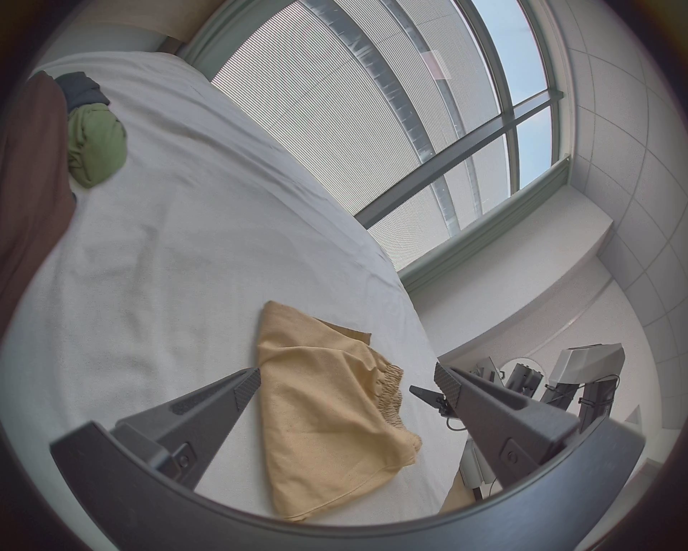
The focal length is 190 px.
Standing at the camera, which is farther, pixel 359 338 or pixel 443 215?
pixel 443 215

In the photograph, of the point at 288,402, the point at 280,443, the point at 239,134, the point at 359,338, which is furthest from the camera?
the point at 239,134

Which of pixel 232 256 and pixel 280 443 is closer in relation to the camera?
pixel 280 443

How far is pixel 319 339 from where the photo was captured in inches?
9.15

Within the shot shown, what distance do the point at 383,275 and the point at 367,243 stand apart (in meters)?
0.248

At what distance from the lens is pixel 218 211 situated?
0.242 m

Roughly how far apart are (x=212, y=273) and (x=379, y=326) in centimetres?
43.0

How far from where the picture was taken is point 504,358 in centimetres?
174.0

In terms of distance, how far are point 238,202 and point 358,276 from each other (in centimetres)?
40.2

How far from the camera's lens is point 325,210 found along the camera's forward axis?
2.501 ft

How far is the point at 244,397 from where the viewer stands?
7.1cm

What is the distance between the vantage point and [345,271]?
533mm

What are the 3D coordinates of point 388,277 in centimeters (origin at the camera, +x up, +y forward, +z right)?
(-0.4, 103.9, 25.5)

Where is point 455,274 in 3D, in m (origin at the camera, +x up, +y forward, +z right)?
(0.023, 1.854, 1.225)

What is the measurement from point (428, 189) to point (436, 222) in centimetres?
35.0

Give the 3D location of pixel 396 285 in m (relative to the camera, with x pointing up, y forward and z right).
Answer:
(-0.057, 1.106, 0.321)

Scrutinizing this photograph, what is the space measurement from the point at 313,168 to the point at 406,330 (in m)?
1.098

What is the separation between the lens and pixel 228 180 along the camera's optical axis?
0.298 m

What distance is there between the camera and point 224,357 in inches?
6.05

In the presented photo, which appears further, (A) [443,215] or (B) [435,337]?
(B) [435,337]

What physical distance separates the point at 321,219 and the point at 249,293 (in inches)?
18.40

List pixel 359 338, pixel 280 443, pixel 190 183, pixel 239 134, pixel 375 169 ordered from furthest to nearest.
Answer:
pixel 375 169
pixel 239 134
pixel 359 338
pixel 190 183
pixel 280 443

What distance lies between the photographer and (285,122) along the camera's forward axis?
0.851m
